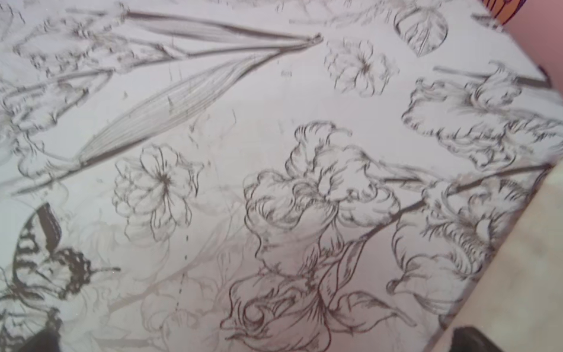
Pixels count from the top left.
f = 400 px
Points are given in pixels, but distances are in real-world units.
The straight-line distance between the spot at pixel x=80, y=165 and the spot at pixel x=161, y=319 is 109 millimetres.
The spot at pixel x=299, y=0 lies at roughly 362 millimetres from the camera.
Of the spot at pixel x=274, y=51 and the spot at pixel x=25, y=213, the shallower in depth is the spot at pixel x=25, y=213.
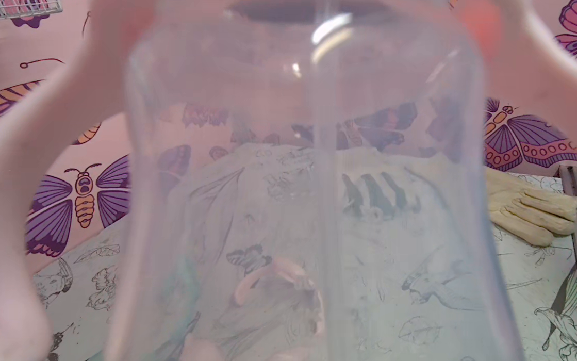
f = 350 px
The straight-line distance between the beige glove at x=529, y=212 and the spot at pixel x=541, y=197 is 47 millimetres.
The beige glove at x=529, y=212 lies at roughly 482 millimetres from the camera.
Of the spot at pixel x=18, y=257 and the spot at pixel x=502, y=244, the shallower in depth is the spot at pixel x=18, y=257.
